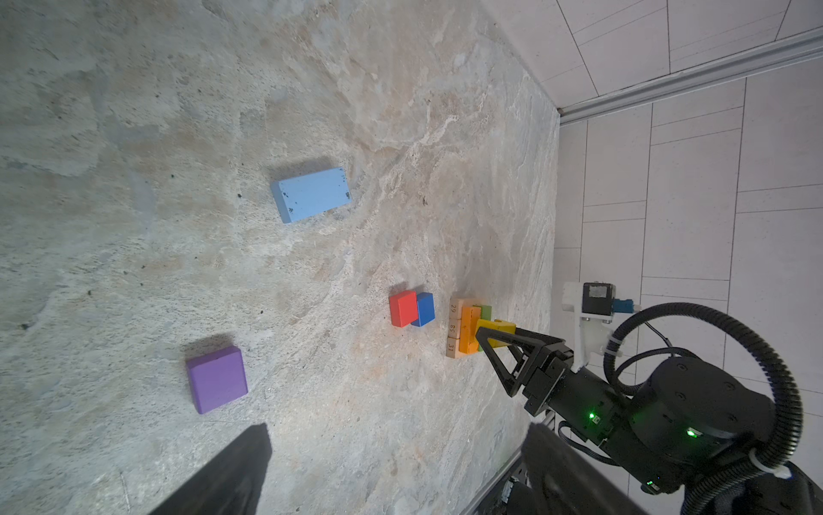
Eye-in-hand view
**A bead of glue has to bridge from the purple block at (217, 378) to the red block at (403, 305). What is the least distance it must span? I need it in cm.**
approx. 15.0 centimetres

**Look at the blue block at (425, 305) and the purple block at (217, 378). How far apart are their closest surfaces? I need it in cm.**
approx. 18.4 centimetres

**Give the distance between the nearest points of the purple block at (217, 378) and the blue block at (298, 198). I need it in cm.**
approx. 8.8 centimetres

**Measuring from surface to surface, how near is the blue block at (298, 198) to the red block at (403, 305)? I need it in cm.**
approx. 10.6 centimetres

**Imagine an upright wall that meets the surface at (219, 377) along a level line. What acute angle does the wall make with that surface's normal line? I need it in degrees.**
approx. 2°

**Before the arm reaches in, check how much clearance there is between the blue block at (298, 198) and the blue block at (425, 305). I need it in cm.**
approx. 13.4 centimetres

